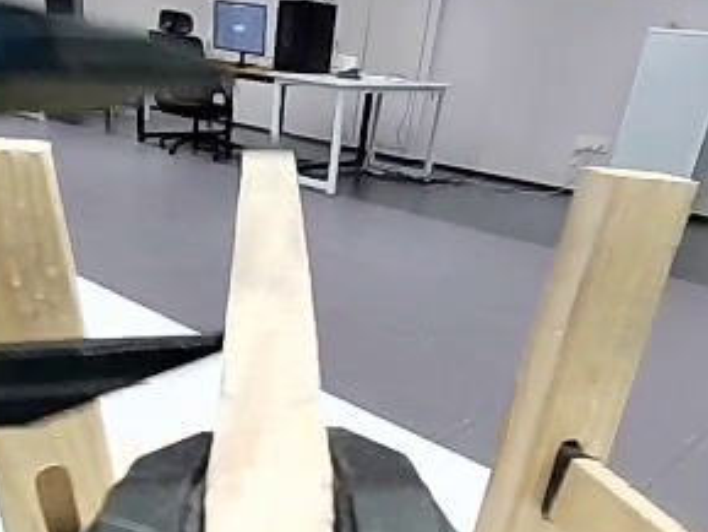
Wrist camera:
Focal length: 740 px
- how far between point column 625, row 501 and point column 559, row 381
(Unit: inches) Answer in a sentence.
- Between point column 625, row 501 and point column 559, row 381, the distance is 1.8 inches.
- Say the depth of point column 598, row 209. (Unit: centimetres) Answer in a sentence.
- The estimated depth of point column 598, row 209 from the camera is 25.9 centimetres.
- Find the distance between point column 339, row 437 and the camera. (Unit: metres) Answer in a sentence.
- The camera sees point column 339, row 437 at a depth of 0.089 metres.
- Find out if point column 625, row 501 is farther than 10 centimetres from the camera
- yes
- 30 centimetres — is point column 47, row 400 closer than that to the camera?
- yes
